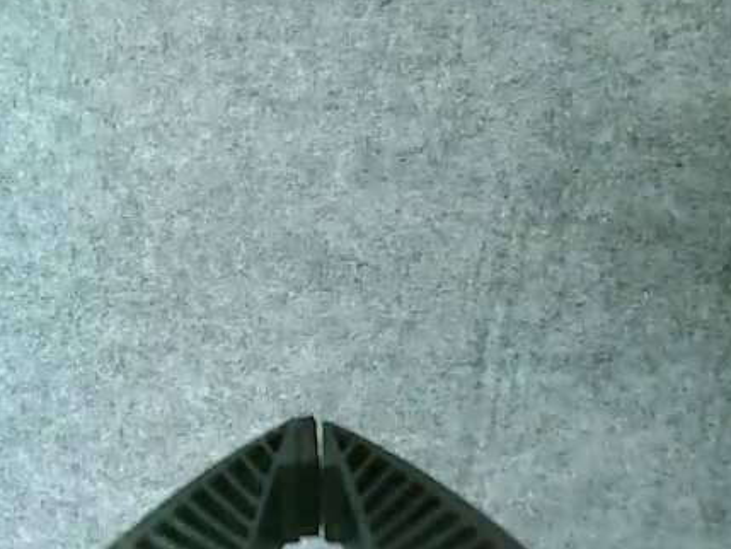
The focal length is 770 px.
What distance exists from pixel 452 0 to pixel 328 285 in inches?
4.72

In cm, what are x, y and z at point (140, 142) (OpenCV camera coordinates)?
(-9.4, -5.5, 32.4)

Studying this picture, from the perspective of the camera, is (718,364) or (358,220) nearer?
(718,364)

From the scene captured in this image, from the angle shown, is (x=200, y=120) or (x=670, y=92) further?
(x=200, y=120)

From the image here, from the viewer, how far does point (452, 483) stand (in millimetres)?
284

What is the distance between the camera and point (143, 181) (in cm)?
32.2

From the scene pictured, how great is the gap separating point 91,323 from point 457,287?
0.503ft

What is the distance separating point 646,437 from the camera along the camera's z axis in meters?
0.272

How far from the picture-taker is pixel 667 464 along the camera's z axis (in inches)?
10.62

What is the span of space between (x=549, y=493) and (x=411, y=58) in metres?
0.173

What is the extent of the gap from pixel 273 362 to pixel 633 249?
14.2 cm

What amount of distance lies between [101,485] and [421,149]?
7.39 inches

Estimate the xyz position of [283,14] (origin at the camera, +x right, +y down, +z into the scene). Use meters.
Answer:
(-0.033, -0.105, 0.317)

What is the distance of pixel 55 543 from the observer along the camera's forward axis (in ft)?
1.034

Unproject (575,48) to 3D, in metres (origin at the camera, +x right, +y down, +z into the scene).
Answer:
(0.078, -0.084, 0.290)

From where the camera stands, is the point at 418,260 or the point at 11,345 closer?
the point at 418,260

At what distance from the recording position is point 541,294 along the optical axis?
0.932ft

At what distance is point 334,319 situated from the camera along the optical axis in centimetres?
30.0

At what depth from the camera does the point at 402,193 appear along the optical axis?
29.8 centimetres

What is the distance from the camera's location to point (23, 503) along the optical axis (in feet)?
1.050
